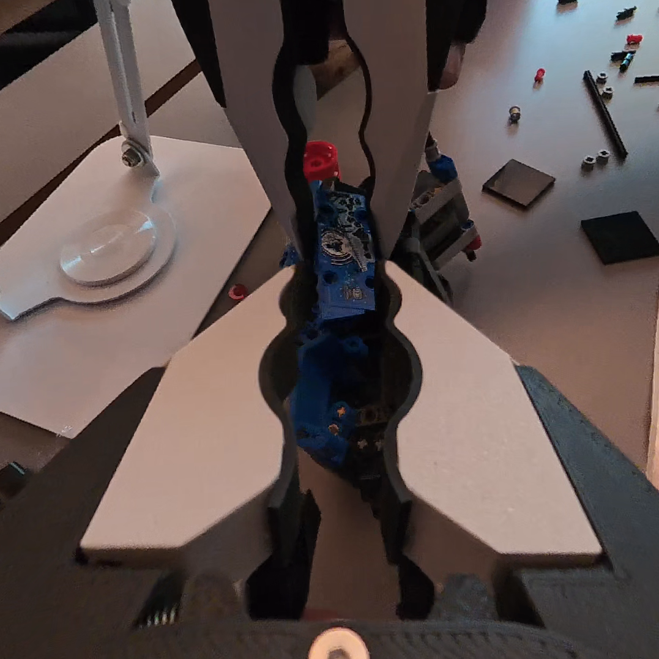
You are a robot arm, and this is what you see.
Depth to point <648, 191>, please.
Somewhere near 290 millimetres.
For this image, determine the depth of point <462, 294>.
I'd estimate 270 millimetres.
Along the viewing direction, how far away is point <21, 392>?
It's roughly 273 millimetres from the lens.
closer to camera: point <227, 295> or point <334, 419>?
It's point <334, 419>.
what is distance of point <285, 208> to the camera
Depth: 183 millimetres.
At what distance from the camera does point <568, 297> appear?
About 259 millimetres.
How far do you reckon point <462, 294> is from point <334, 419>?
~127 millimetres
